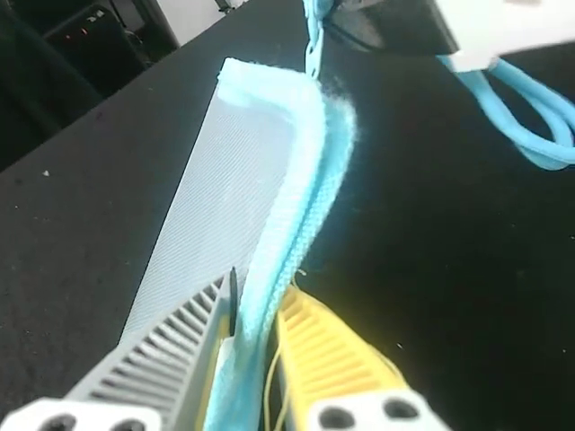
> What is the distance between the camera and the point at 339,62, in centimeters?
about 35.9cm
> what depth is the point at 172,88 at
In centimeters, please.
about 41.1cm
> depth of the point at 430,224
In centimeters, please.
about 25.8cm
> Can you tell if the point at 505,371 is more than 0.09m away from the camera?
yes
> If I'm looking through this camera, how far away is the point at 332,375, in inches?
about 3.5in
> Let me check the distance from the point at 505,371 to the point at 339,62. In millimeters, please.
about 267mm
